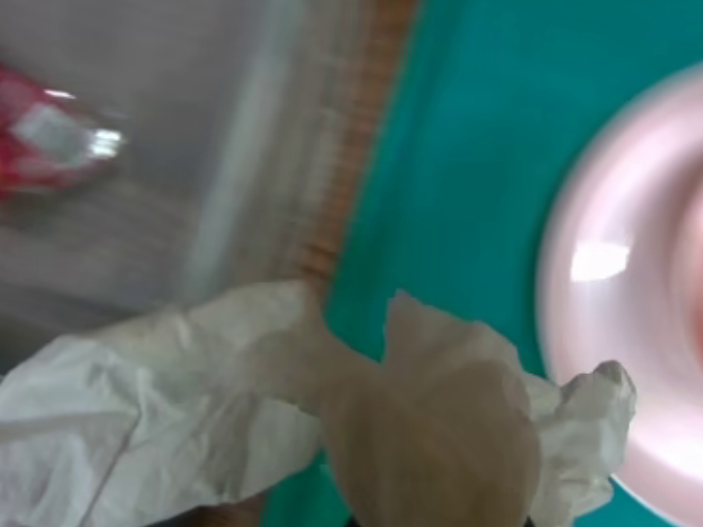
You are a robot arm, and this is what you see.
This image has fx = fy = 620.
### depth check: pixel (393, 175) vs pixel (465, 440), which is farther
Answer in JSON.
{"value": "pixel (393, 175)"}

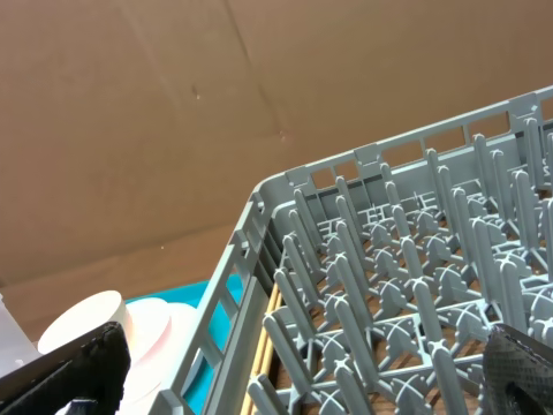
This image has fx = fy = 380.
### depth check: pixel (317, 317) vs pixel (289, 190), which is farther
Answer in JSON.
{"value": "pixel (289, 190)"}

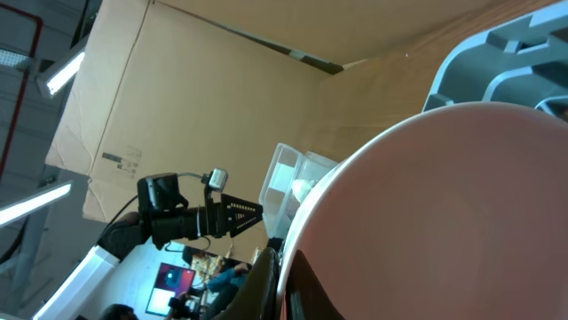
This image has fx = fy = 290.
### depth check: pixel (30, 300) vs pixel (449, 93), which is farther
Answer in JSON.
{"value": "pixel (30, 300)"}

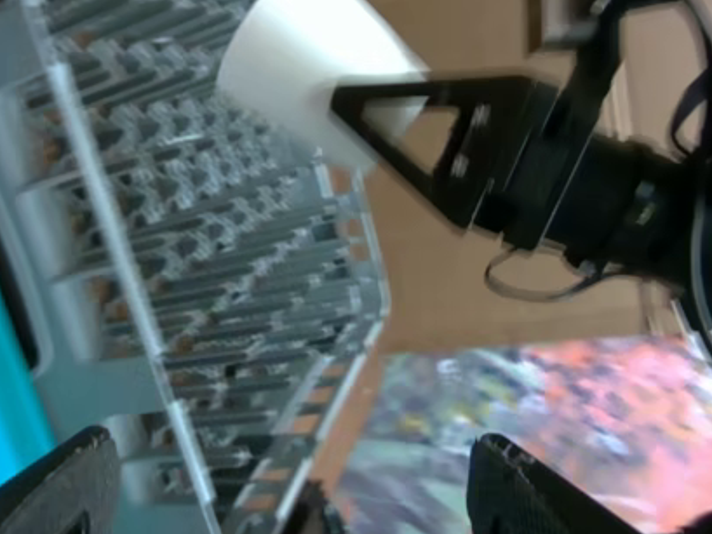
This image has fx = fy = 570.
### depth check: pixel (119, 195) vs pixel (530, 143), which is farther
Answer in JSON.
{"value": "pixel (119, 195)"}

